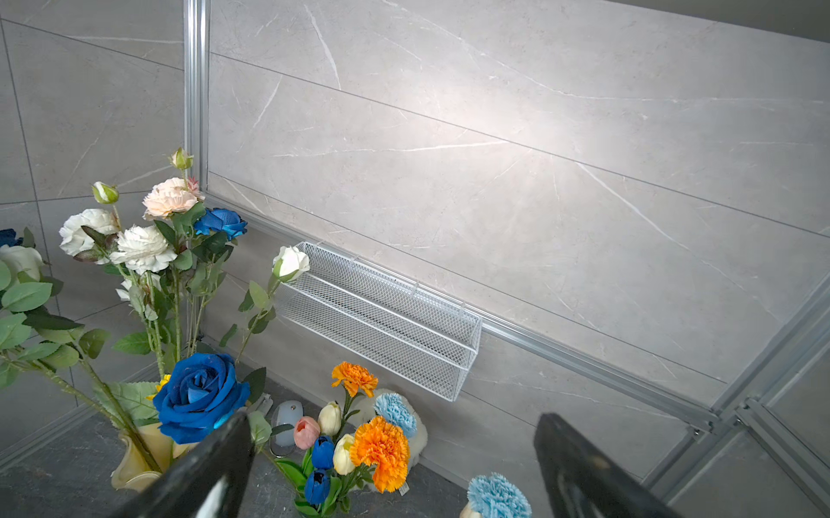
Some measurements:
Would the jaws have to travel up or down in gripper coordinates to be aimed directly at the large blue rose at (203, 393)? down
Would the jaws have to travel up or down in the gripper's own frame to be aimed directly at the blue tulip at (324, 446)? down
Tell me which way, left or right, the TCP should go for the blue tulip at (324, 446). left
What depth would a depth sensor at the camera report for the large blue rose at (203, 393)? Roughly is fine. 248 millimeters
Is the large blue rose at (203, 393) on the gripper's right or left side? left
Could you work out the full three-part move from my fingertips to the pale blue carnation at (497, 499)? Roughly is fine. right 112 millimeters / down 294 millimeters / forward 123 millimeters
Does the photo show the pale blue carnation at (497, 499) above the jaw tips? no
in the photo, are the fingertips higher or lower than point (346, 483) higher
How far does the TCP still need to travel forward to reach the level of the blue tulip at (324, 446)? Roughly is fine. 176 millimeters
